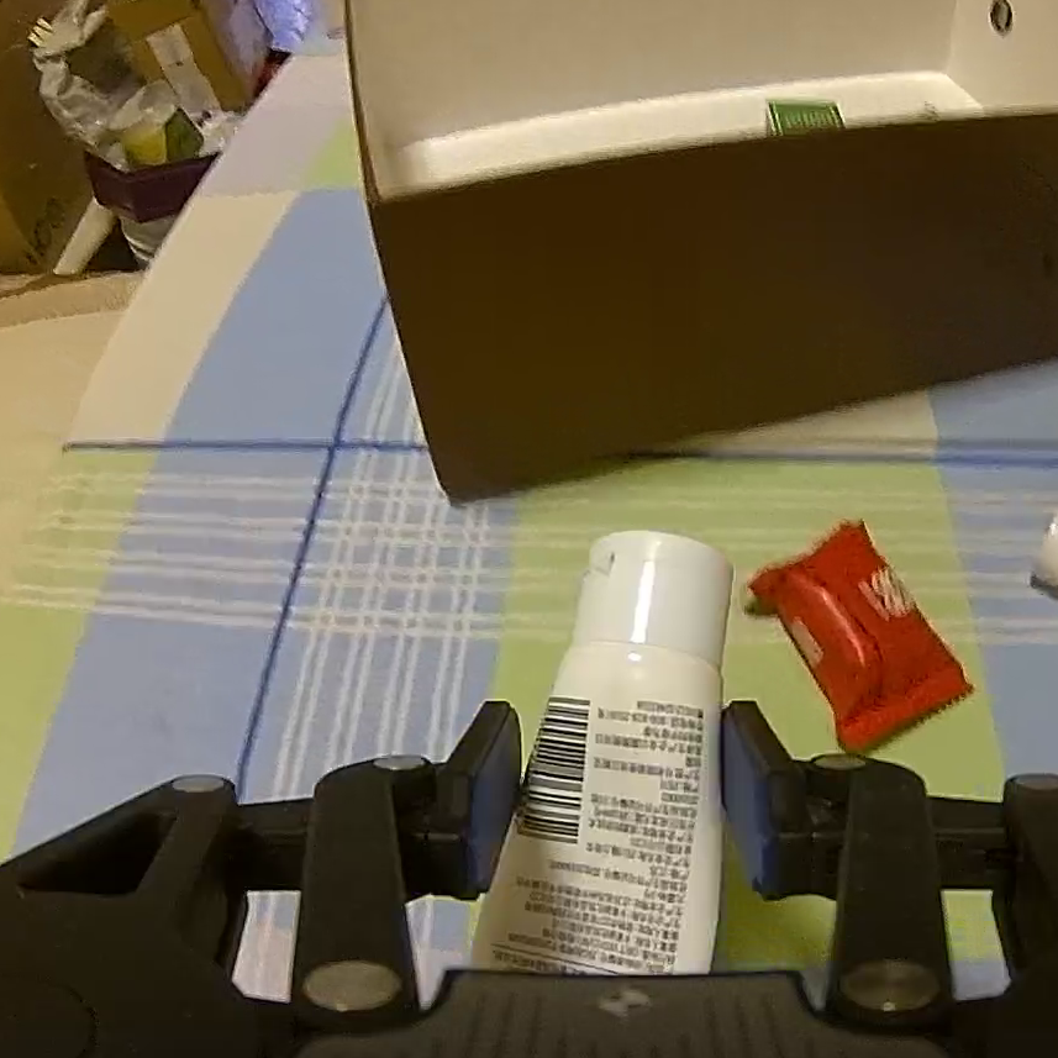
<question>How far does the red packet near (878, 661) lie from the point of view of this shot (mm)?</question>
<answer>243</answer>
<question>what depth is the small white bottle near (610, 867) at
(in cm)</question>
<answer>13</answer>
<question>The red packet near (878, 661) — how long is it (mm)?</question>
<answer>58</answer>
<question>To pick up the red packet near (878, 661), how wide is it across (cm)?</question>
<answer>4</answer>
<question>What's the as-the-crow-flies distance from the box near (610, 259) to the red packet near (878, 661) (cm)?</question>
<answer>13</answer>
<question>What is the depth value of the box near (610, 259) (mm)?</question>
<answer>245</answer>
